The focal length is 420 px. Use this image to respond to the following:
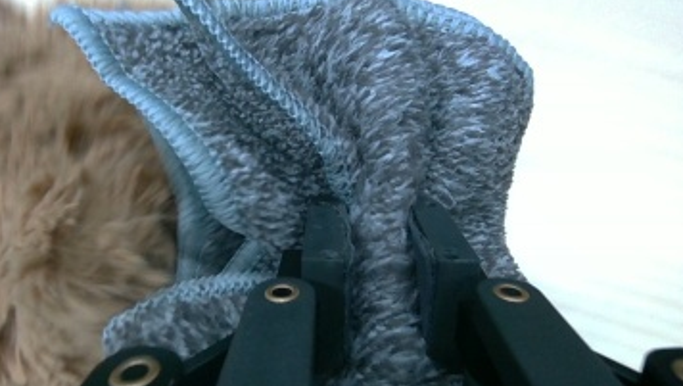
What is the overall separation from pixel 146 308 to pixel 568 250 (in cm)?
20.4

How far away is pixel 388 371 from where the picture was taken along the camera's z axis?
0.267 ft

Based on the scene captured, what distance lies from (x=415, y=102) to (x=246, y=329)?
0.064 meters

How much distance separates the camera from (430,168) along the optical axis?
0.110 m

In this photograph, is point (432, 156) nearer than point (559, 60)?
Yes

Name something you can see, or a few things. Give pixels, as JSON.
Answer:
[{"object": "cloth", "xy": [352, 114]}]

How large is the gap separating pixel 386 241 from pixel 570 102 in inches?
8.68

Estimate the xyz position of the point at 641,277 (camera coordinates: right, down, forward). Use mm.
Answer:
(151, 43, 210)

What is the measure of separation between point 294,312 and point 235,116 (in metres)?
0.061

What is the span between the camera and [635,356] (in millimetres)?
194

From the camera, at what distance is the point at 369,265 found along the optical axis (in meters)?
0.089

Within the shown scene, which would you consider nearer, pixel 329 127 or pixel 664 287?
pixel 329 127

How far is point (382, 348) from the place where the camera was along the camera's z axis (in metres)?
0.083

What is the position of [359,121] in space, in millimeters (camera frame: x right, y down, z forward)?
(4, -17, 99)

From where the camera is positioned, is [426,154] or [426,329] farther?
[426,154]

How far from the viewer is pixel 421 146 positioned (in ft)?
0.327

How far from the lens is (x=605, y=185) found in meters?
0.232

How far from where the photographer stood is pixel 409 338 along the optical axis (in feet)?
0.273
